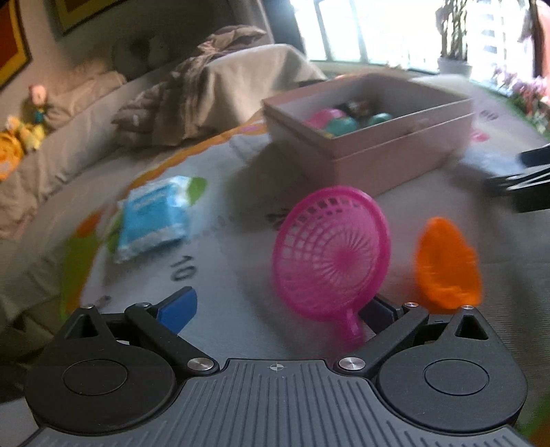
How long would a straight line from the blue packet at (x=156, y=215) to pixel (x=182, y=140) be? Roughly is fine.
52 cm.
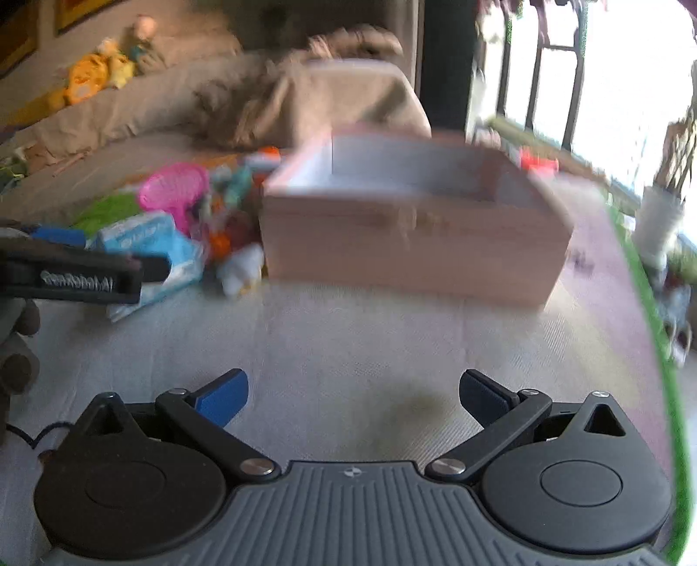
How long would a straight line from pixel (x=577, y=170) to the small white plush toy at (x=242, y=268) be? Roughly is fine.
268 cm.
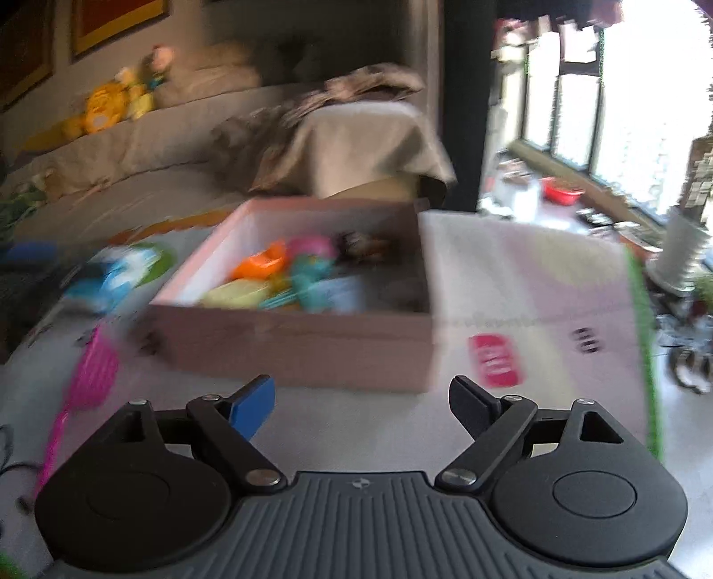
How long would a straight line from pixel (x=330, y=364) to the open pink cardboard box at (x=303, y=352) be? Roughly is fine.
2 cm.
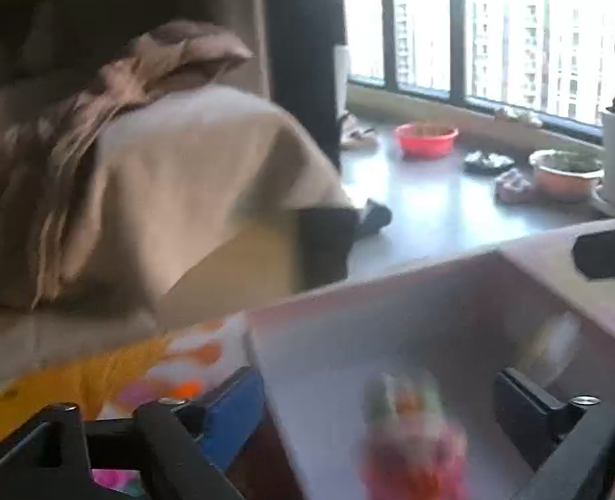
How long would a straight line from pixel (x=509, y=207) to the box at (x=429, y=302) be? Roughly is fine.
171 cm.
